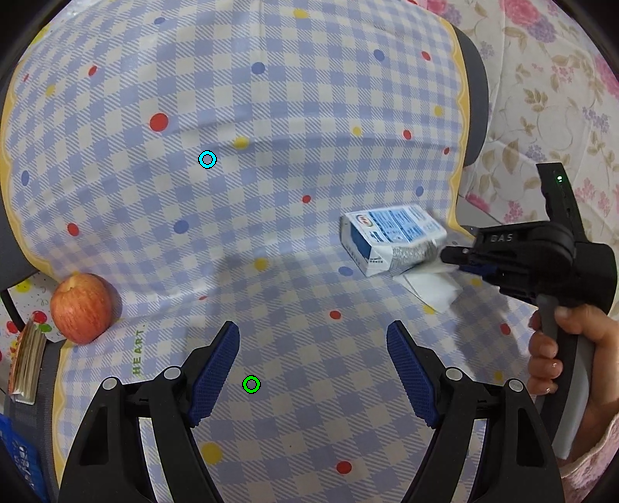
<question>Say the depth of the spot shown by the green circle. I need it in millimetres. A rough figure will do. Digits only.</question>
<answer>156</answer>
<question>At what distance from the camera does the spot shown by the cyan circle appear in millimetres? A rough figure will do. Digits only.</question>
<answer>170</answer>
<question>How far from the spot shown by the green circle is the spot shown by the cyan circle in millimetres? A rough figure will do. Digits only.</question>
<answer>180</answer>
